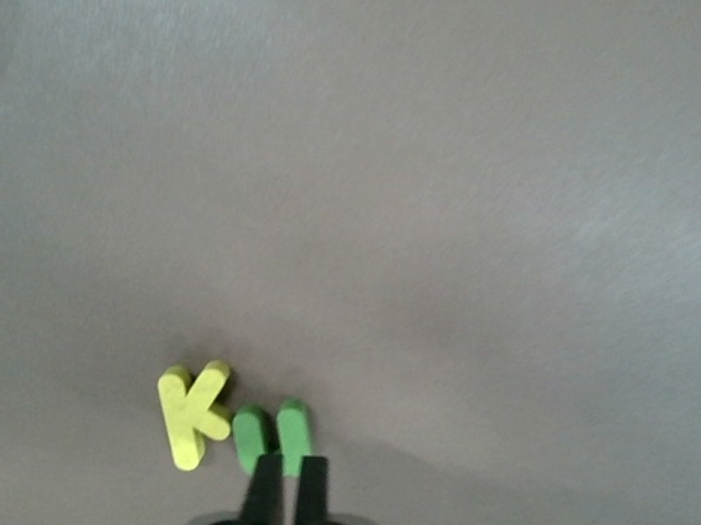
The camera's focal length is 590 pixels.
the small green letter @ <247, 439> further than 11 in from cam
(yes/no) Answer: No
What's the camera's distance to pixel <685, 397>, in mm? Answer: It's roughly 186 mm from the lens.
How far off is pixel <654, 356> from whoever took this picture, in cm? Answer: I'd say 18.4 cm.
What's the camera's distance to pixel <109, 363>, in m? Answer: Around 0.188 m.
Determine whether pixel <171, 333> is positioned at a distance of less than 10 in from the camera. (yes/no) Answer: Yes
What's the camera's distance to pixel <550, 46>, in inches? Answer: Depth: 6.7 in.
